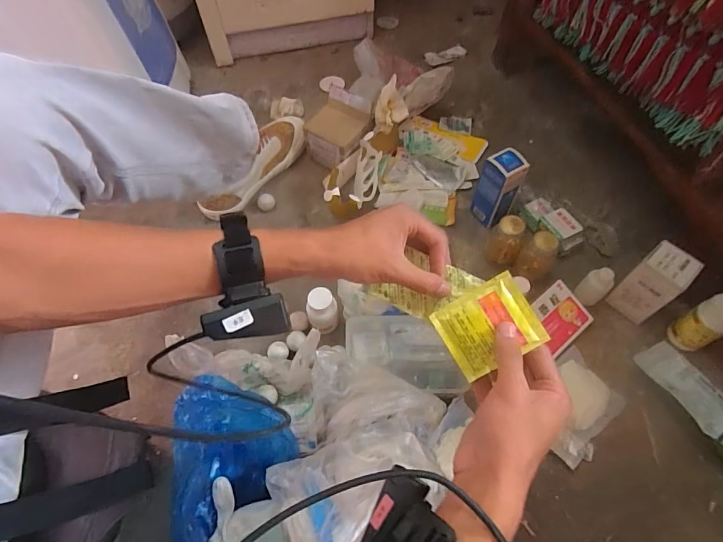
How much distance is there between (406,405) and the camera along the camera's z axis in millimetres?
518

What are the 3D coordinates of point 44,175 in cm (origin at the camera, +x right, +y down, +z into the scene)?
(-26.7, -8.1, 35.1)

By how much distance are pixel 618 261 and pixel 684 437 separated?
0.287 metres

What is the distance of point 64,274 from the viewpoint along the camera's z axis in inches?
11.45

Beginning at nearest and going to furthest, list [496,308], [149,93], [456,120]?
[496,308] < [149,93] < [456,120]

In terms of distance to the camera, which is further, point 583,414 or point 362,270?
point 583,414

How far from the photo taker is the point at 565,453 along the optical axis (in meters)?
0.549

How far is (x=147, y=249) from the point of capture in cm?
31.3

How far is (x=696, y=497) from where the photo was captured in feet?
1.751

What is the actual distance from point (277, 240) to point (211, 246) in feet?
0.174

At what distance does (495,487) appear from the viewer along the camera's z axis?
0.283 metres

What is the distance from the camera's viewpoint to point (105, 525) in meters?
0.463

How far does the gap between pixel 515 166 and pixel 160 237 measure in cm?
54.4

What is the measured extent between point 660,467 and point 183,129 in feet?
2.507

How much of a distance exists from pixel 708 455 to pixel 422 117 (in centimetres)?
74.6

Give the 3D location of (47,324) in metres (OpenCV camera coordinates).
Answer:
(-0.229, 0.039, 0.304)

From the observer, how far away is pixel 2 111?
1.096ft

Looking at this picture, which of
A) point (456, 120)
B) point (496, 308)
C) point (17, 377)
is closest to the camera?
point (496, 308)

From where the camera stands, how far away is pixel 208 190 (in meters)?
0.630

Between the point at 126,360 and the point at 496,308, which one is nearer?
the point at 496,308

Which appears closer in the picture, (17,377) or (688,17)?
(17,377)

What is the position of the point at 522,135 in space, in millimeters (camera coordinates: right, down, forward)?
(340, -287, 883)

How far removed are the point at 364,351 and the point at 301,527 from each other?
245 mm
